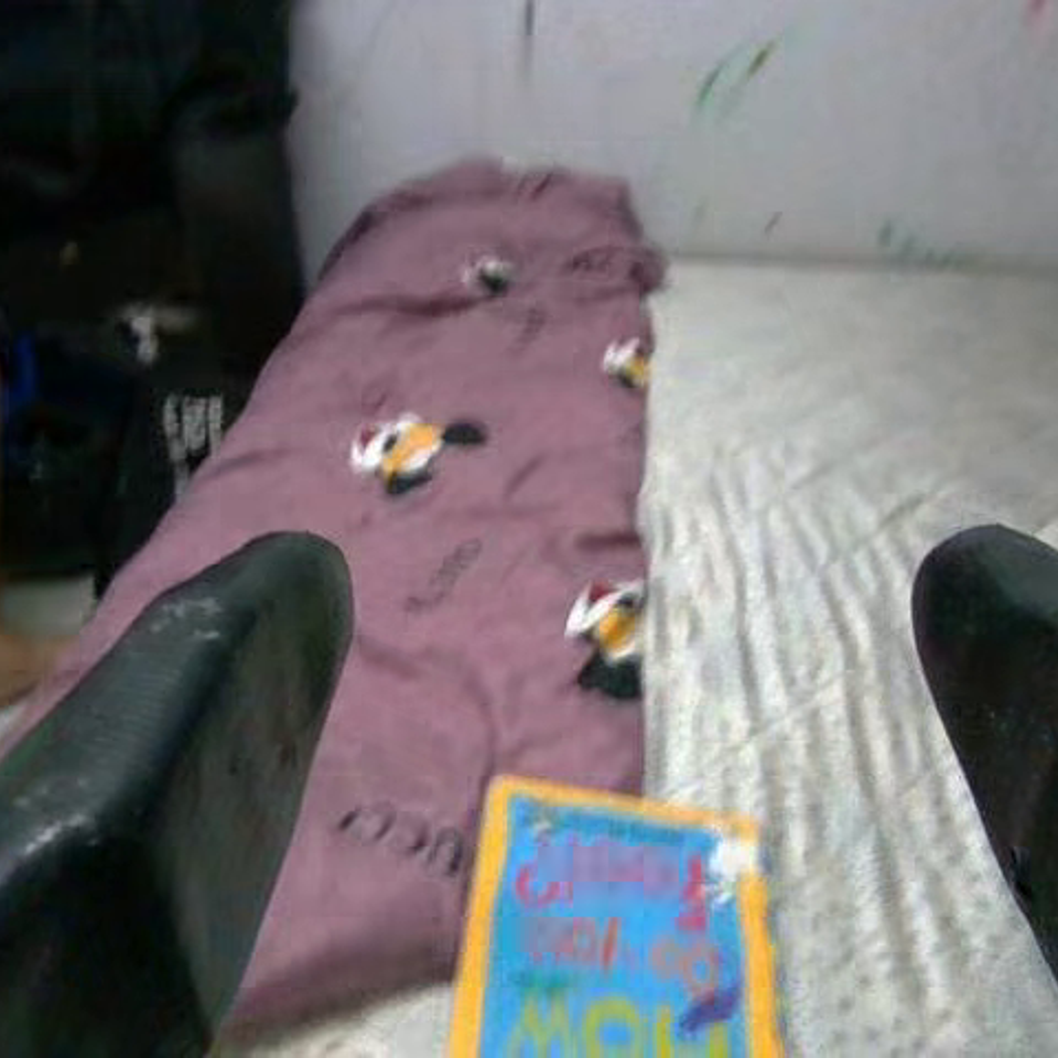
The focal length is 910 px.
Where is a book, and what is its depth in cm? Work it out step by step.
Position in the image: (618, 937)
Opposite edges: (468, 916), (765, 916)
Size in the image = 765 - 468 = 297 px
Real size ≈ 15.4 cm
Distance from the camera = focal length × real size / size in the image = 910 × 15.4 / 297 = 47.2 cm
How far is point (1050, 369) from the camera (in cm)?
110.0
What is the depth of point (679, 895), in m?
0.472
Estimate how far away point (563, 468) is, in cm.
84.0
